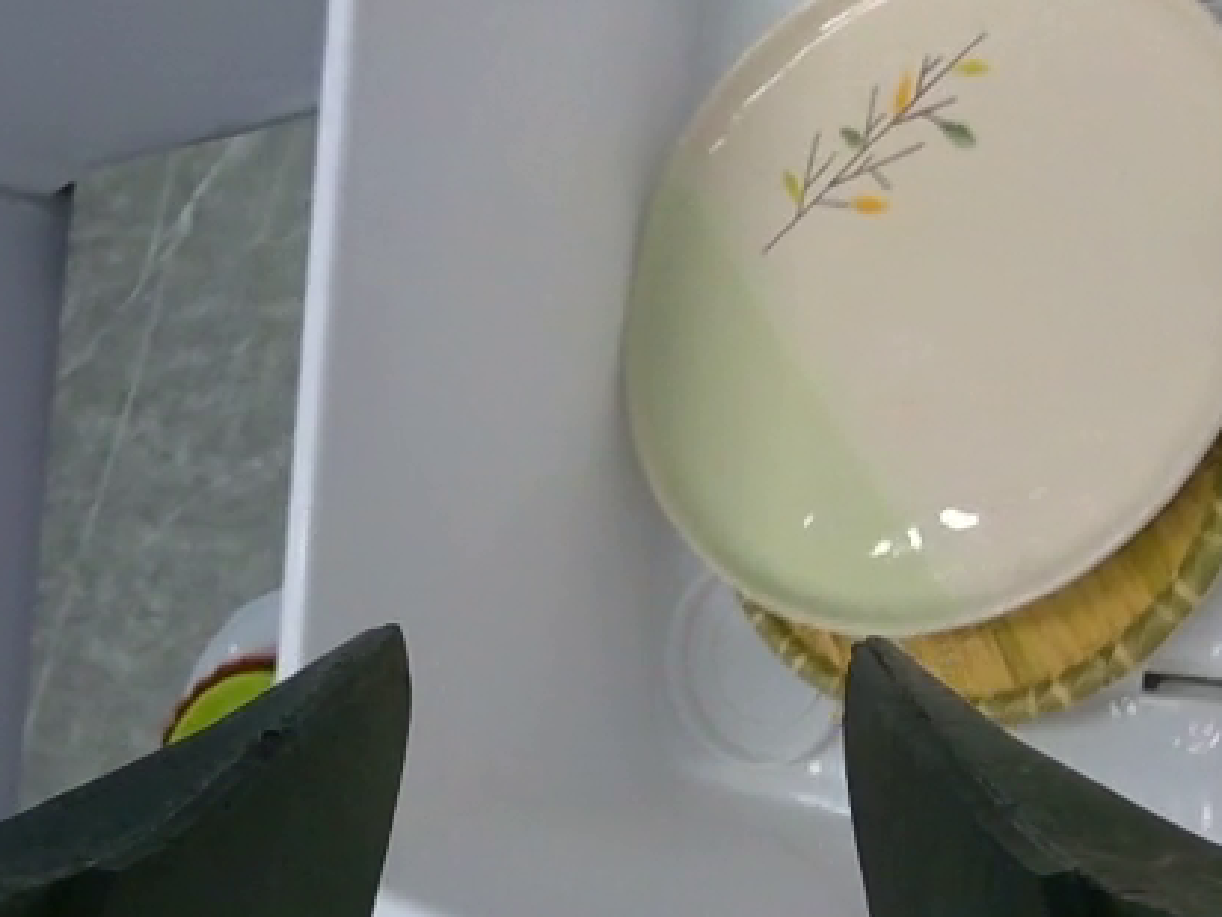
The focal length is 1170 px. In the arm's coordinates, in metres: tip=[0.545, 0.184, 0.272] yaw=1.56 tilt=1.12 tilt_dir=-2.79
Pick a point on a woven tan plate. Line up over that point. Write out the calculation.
Woven tan plate: at (1030, 663)
Going straight down, the gripper lands at: (1097, 659)
Gap right in the image ≈ -0.020 m
Gap up in the image ≈ -0.001 m
Image right, in the arm's axes = (cos(yaw), sin(yaw)) = (cos(1.56), sin(1.56)) = (0.011, 1.000)
Image up, in the arm's axes = (-sin(yaw), cos(yaw)) = (-1.000, 0.011)
Move = gap right × image right + gap up × image up = -0.020 × (0.011, 1.000) + (-0.001) × (-1.000, 0.011) = (0.001, -0.020) m
Target = tip + move = (0.545, 0.184) + (0.001, -0.020) = (0.546, 0.164) m
Length of the move = √(0.001² + (-0.020)²) = 0.02002 m
Lined up already (within 0.02 m)? 0.02002 ≥ 0.02, so no
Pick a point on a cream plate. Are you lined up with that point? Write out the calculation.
Cream plate: at (950, 292)
Going straight down, the gripper lands at: (1097, 659)
Gap right in the image ≈ -0.037 m
Gap up in the image ≈ 0.107 m
Image right, in the arm's axes = (cos(yaw), sin(yaw)) = (cos(1.56), sin(1.56)) = (0.011, 1.000)
Image up, in the arm's axes = (-sin(yaw), cos(yaw)) = (-1.000, 0.011)
Move = gap right × image right + gap up × image up = -0.037 × (0.011, 1.000) + 0.107 × (-1.000, 0.011) = (-0.107, -0.036) m
Target = tip + move = (0.545, 0.184) + (-0.107, -0.036) = (0.438, 0.148) m
Length of the move = √((-0.107)² + (-0.036)²) = 0.113 m
Lined up (within 0.02 m)? 0.113 ≥ 0.02, so no
